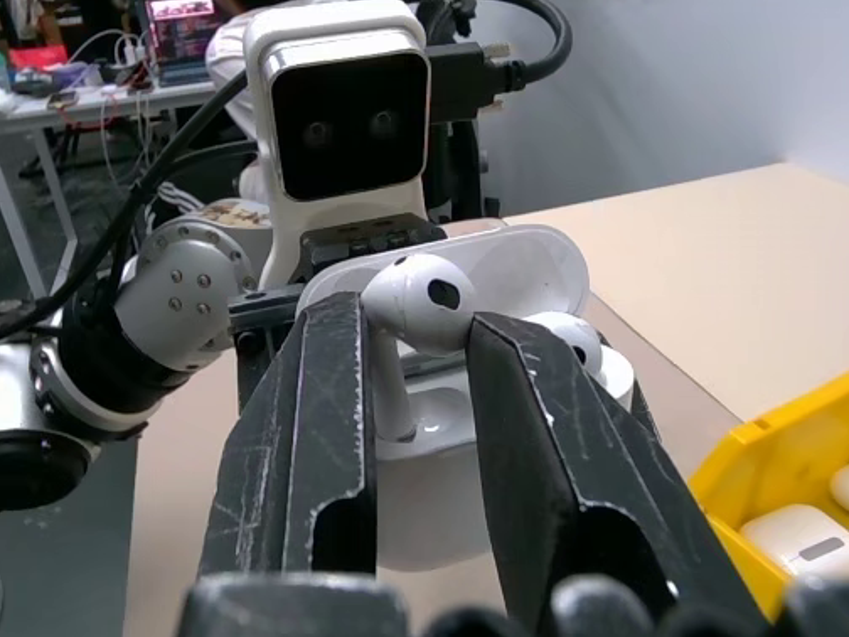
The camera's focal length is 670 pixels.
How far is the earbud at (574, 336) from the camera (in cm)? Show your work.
True span ≈ 1.2 cm
Endpoints: (545, 312), (602, 359)
Span in pixels = √((602 - 545)² + (359 - 312)²) = 74 px
Depth = focal length · true span / span in pixels = 670 · 1.2 / 74 = 10.9 cm
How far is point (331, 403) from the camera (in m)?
0.07
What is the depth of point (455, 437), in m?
0.11
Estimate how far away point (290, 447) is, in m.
0.06
